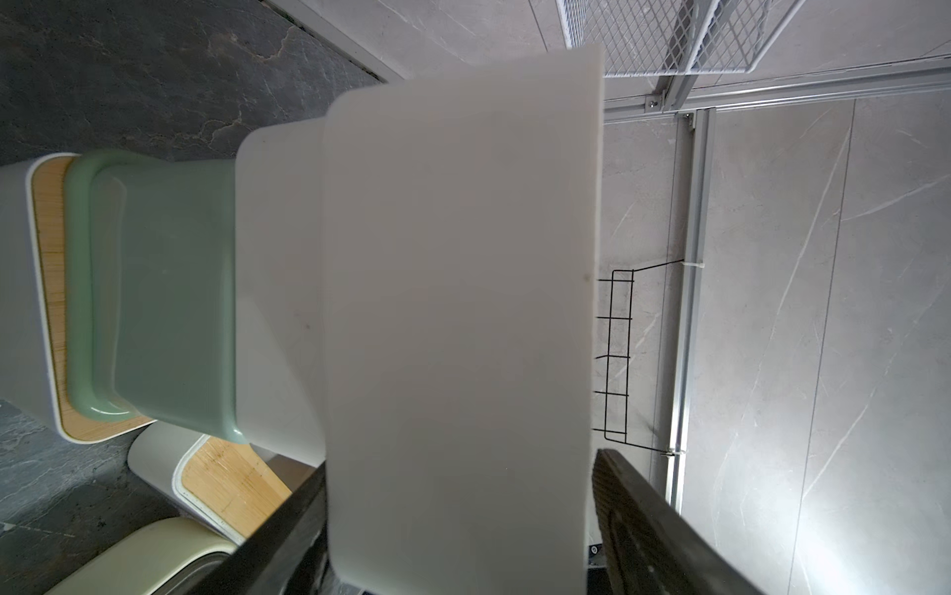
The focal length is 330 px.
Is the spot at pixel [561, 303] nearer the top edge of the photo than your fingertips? yes
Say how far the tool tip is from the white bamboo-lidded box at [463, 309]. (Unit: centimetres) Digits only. 5.1
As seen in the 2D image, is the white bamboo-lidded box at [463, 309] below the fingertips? no
